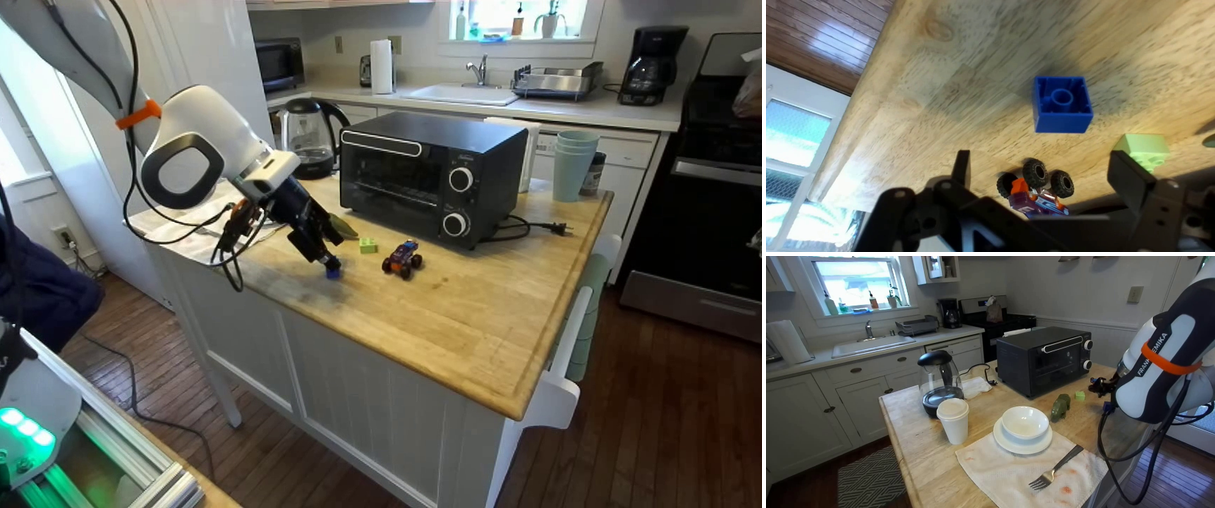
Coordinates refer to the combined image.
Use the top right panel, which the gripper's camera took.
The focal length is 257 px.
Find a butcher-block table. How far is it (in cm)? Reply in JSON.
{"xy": [924, 115], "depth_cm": 20.5}
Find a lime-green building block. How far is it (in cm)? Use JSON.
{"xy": [1146, 144], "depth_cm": 21.3}
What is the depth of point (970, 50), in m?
0.152
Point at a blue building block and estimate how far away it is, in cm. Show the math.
Position in the image: (1063, 105)
Edge pixels: (1033, 105), (1091, 105)
Apparent size = 1091 - 1033 = 58 px
Actual size ≈ 3.3 cm
Depth = focal length × actual size / apparent size = 257 × 3.3 / 58 = 14.6 cm
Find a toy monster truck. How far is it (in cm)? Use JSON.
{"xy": [1034, 201], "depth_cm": 24.9}
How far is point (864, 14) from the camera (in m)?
1.175
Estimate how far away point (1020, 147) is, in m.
0.241
